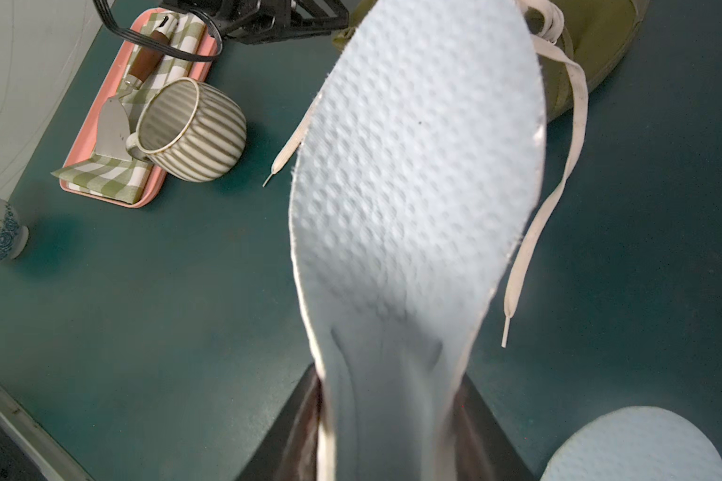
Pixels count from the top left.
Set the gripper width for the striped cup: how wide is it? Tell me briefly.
That'd be about 11.6 centimetres.
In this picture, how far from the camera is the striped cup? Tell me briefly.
Somewhere near 32.4 centimetres.
